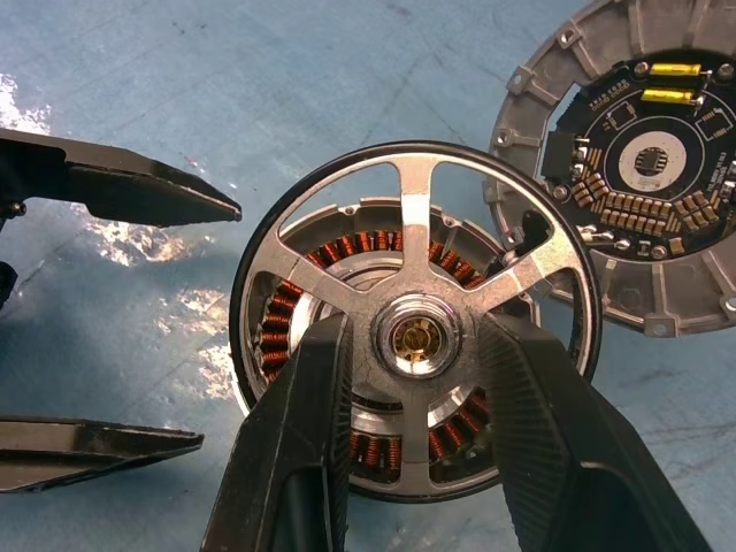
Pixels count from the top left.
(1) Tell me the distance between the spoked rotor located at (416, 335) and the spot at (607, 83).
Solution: 3.6 in
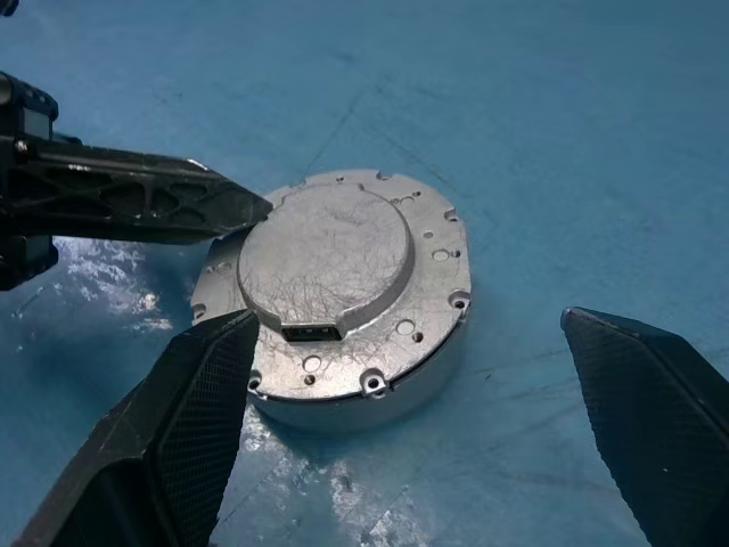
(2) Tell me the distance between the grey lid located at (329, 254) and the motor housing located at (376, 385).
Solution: 1.8 in
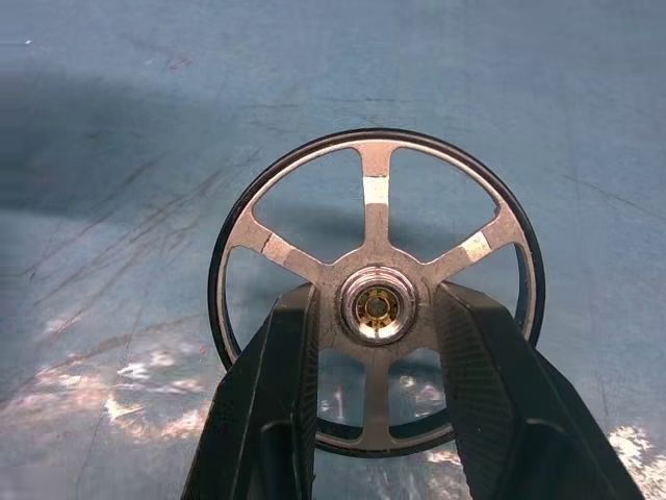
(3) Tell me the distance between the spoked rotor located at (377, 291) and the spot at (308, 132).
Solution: 3.9 in
